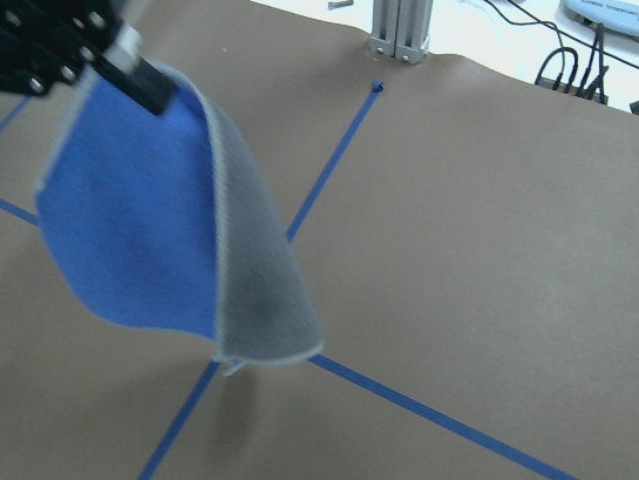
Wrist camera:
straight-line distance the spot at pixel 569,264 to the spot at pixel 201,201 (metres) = 0.38
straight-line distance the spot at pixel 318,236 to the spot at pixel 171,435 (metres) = 0.23
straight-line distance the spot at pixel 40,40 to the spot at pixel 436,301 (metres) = 0.39
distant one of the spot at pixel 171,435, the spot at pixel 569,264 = spot at pixel 569,264
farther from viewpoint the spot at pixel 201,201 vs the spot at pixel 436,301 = spot at pixel 436,301
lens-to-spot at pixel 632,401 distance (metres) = 0.47
